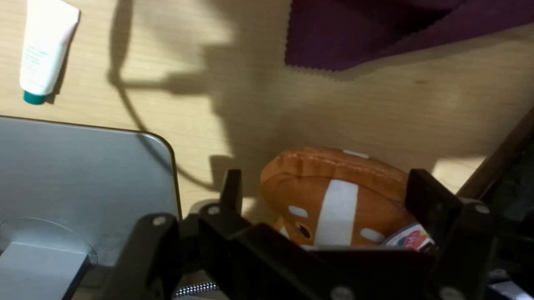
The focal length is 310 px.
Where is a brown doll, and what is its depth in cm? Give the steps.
Location: (301, 183)
Endpoints: (264, 198), (405, 196)
Size in pixels = √((405 - 264)² + (198 - 196)²) = 141 px
Actual size ≈ 8.3 cm
Depth = focal length × actual size / size in pixels = 310 × 8.3 / 141 = 18.2 cm
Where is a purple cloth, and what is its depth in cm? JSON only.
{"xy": [354, 33], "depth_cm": 16.2}
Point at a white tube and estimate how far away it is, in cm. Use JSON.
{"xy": [48, 49], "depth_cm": 17.2}
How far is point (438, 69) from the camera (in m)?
0.173
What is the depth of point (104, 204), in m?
0.250
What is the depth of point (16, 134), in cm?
21.8
